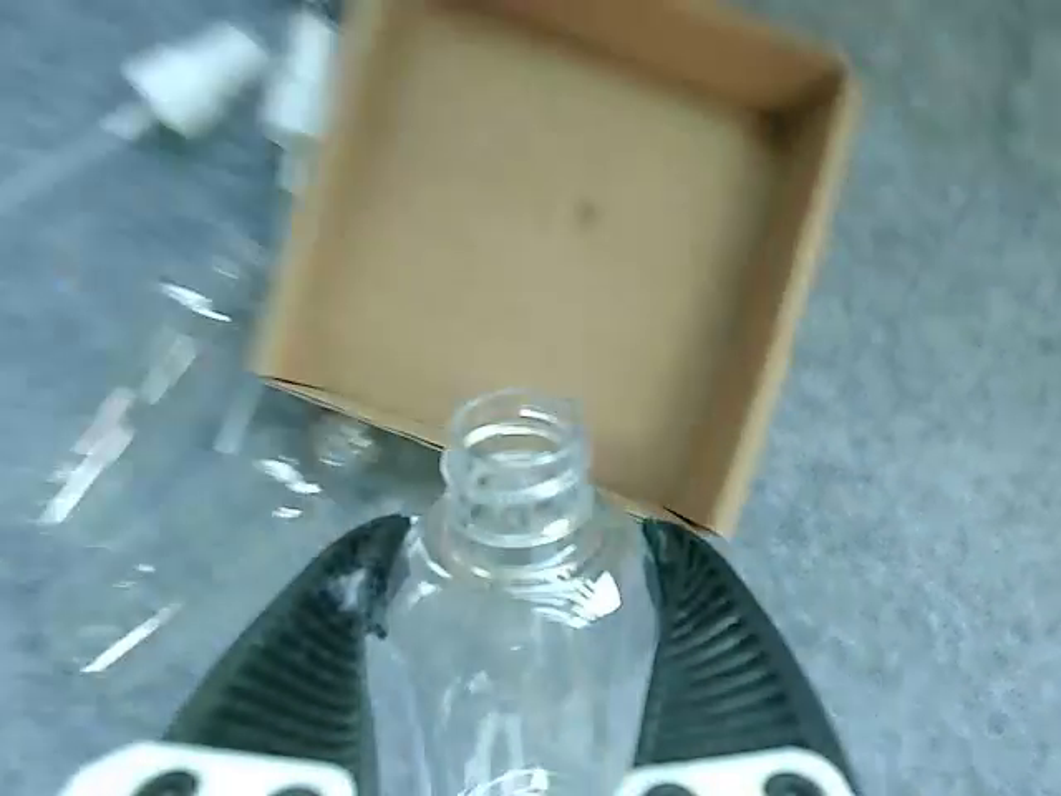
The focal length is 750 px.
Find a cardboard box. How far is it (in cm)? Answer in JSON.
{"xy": [569, 199], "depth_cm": 26.8}
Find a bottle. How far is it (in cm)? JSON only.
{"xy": [521, 614], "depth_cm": 10.8}
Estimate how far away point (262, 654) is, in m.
0.086
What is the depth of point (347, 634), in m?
0.096
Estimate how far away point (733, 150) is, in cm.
27.2
